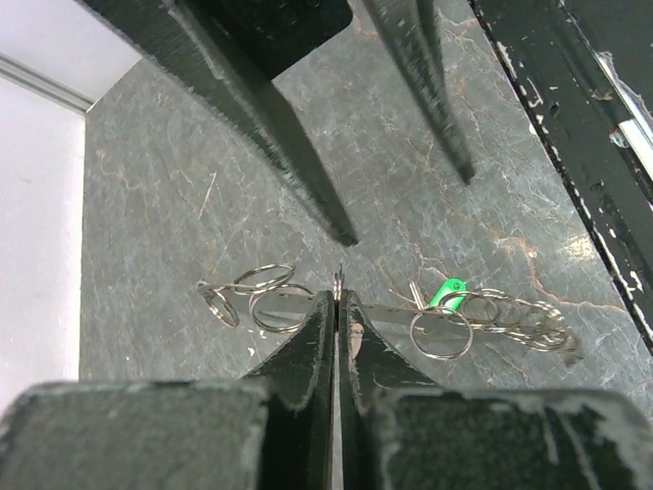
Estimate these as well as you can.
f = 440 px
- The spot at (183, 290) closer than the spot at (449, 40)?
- No.
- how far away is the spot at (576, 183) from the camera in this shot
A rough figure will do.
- Approximately 34 centimetres.
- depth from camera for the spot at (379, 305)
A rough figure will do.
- Approximately 41 centimetres.
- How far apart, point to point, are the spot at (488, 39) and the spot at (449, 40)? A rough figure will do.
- Approximately 4 centimetres.
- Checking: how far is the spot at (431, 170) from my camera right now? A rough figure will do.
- Approximately 41 centimetres.
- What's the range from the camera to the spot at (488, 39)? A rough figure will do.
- Approximately 41 centimetres.
